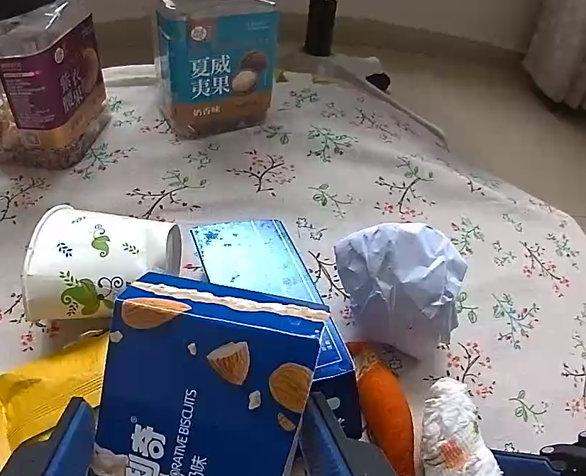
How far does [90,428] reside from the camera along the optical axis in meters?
0.097

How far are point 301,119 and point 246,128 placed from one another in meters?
0.054

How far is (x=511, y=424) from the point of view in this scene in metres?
0.241

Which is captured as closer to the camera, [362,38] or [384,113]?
[384,113]

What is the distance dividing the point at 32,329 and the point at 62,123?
170 mm

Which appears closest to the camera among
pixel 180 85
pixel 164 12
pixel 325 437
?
pixel 325 437

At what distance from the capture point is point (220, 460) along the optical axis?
97 millimetres

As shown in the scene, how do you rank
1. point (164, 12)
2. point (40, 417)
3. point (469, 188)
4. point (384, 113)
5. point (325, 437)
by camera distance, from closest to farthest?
point (325, 437)
point (40, 417)
point (164, 12)
point (469, 188)
point (384, 113)

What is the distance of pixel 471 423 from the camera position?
20.2 centimetres

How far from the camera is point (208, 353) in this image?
0.102 m

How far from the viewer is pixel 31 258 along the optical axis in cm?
21.1

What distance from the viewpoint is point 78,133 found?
335mm

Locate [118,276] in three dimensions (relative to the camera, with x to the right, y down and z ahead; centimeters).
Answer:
(-9.1, 1.9, 21.6)

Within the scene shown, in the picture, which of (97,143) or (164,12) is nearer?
(164,12)

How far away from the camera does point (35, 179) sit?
323 millimetres

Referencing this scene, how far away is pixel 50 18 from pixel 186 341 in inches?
11.14

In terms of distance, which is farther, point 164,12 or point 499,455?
point 164,12

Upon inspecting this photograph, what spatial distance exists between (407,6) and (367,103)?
104.4 centimetres

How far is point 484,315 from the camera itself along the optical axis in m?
0.298

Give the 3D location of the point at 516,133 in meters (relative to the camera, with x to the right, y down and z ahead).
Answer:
(0.648, -0.308, 1.110)

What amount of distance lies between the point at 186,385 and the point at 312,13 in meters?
0.787

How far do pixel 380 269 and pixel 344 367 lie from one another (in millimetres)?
57

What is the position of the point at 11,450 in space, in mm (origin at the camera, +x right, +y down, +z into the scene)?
(-143, 109, 172)
